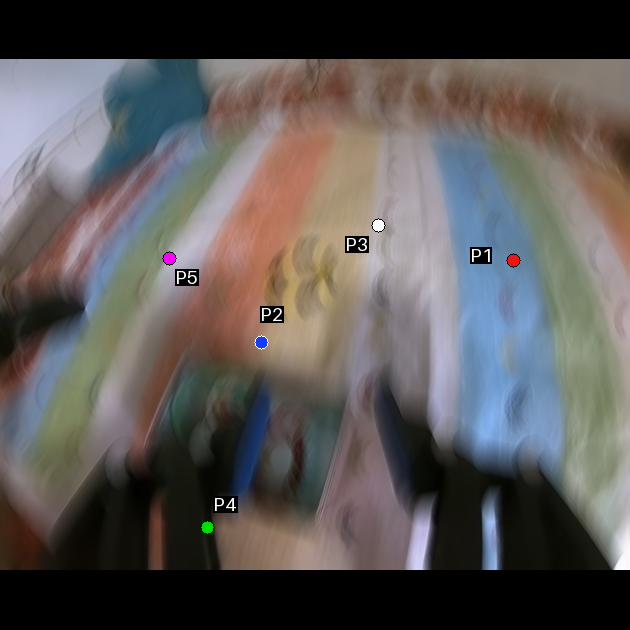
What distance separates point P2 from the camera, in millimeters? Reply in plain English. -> From where the picture was taken, point P2 is about 299 millimetres away.
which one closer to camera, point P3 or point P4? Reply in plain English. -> Out of point P3 and point P4, closest to the camera is point P4.
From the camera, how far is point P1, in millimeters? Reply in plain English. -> Point P1 is at a depth of 298 millimetres.
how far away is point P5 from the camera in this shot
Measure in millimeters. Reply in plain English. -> Measured from the camera, point P5 is 393 millimetres away.
